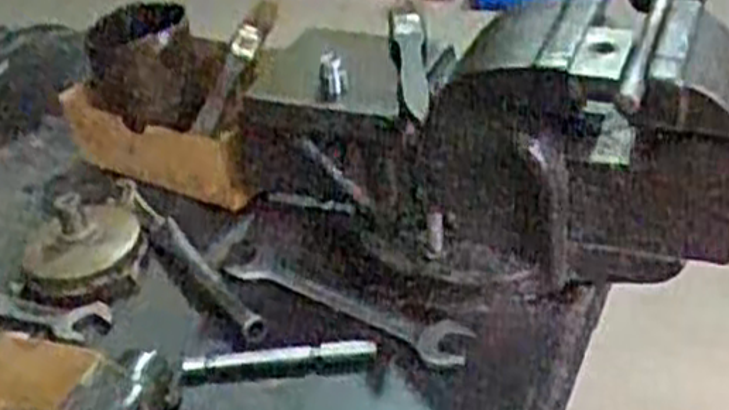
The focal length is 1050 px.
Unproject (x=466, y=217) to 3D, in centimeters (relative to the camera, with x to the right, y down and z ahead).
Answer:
(6.0, 0.7, 61.1)

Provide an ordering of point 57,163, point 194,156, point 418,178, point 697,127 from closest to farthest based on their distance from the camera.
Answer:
point 697,127
point 418,178
point 194,156
point 57,163

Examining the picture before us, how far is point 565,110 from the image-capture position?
1.812 ft

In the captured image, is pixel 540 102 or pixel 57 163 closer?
pixel 540 102

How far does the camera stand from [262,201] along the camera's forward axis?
2.288ft

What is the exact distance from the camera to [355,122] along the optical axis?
23.68 inches

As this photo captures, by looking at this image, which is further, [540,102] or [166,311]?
[166,311]

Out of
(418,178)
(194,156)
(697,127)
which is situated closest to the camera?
(697,127)

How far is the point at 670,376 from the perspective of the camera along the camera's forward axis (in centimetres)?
130.3

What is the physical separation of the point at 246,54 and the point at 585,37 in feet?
1.06

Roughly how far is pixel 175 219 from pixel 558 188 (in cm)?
26.5

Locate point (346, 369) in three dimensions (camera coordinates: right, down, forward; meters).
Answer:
(-0.010, 0.091, 0.580)

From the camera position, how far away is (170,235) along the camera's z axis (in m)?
0.69

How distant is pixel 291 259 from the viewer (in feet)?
2.15

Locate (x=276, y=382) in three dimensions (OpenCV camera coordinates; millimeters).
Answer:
(-48, 97, 581)

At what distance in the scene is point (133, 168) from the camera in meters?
0.76

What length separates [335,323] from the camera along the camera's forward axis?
61.9 cm

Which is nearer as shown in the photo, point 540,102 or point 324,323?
point 540,102

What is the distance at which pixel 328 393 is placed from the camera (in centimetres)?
56.8

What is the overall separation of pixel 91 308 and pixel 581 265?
11.60 inches

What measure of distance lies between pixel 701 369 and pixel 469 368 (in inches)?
33.05

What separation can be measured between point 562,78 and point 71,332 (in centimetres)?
32.2
